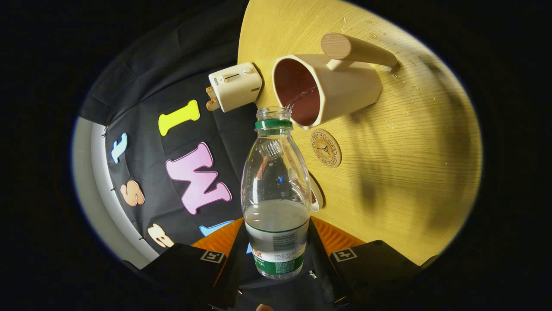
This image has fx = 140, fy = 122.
the round coaster located at <326, 148> distance from lens (cm)	34.2
camera range to the cream cup located at <327, 88> (cm)	11.8
larger camera distance the cream toaster located at <235, 87> or point <302, 223>	cream toaster located at <235, 87>
point <361, 119> z distance from camera (cm)	22.7
closer one (point <350, 212>, point <351, 172>)	point <351, 172>
distance the cream toaster located at <235, 87> to the cream cup located at <327, 88> (cm)	37.9
estimated depth of point <164, 121> (cm)	62.0
